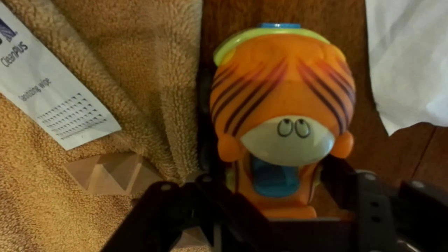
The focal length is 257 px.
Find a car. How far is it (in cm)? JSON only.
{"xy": [282, 102], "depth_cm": 11.3}
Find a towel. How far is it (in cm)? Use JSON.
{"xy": [175, 52], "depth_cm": 12.9}
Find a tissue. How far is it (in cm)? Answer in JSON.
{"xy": [409, 60], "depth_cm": 16.9}
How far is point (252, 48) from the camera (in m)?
0.12
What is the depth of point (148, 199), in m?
0.11
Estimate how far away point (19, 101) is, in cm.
15.0
